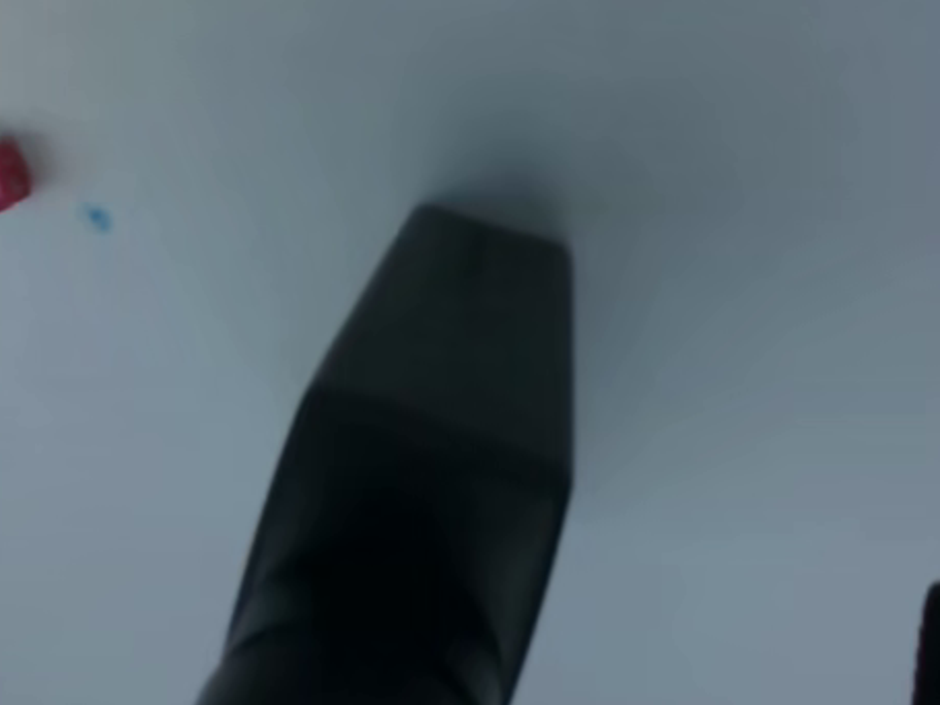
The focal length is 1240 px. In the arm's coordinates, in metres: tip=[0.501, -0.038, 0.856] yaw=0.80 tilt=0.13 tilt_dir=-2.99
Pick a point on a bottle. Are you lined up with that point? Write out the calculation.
Bottle: at (398, 541)
Going straight down, the gripper lands at: (445, 654)
Gap right in the image ≈ -0.006 m
Gap up in the image ≈ 0.003 m
Image right, in the arm's axes = (cos(yaw), sin(yaw)) = (cos(0.80), sin(0.80)) = (0.697, 0.717)
Image up, in the arm's axes = (-sin(yaw), cos(yaw)) = (-0.717, 0.697)
Move = gap right * image right + gap up * image up = -0.006 * (0.697, 0.717) + 0.003 * (-0.717, 0.697) = (-0.006, -0.002) m
Target = tip + move = (0.501, -0.038) + (-0.006, -0.002) = (0.495, -0.040) m
Length of the move = sqrt((-0.006)^2 + (-0.002)^2) = 0.006 m
Lined up (within 0.02 m)? 0.006 < 0.02, so yes
